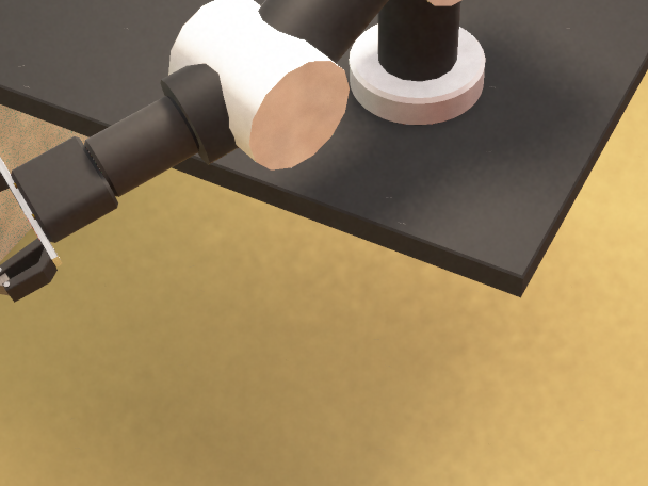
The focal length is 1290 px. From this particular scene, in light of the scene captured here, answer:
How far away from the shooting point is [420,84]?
124.1 cm

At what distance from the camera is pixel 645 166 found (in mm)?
2141

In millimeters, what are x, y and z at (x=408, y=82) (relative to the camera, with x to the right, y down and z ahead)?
(82, -155, 1244)

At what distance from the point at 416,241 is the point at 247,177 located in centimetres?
17.6

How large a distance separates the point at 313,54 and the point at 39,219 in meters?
0.249

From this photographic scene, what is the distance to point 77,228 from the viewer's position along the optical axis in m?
1.028

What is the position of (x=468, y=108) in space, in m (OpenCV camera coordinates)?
(0.142, -0.133, 1.260)

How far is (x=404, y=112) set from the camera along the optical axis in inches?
48.78

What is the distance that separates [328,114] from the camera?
1.059 m

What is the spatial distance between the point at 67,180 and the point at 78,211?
2.8 cm

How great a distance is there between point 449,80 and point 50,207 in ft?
1.406

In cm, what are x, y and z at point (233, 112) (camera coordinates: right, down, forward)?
(-7.1, -10.3, 101.7)

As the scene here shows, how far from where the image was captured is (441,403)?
6.004 ft

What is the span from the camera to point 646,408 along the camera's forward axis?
181.3cm

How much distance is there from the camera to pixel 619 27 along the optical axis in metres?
1.348

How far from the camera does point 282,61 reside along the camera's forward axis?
1.005 meters

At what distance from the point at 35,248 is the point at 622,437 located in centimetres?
104.4
